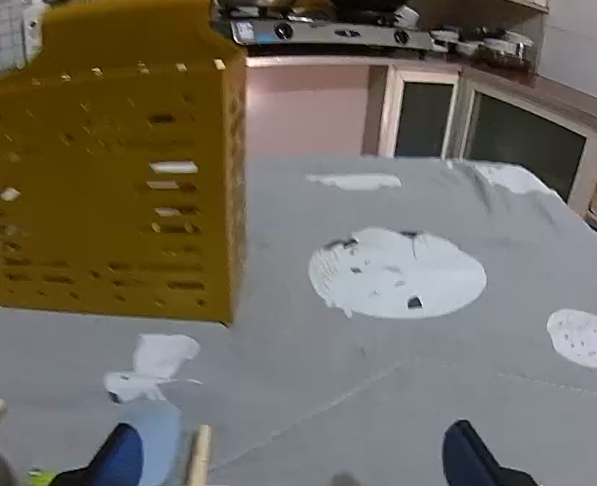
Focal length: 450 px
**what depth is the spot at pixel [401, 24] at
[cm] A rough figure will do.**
146 cm.

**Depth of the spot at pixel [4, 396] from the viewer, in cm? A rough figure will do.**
17 cm.

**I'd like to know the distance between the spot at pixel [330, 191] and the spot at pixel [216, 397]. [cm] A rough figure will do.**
22 cm.

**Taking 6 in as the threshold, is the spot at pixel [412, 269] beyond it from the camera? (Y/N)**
Y.

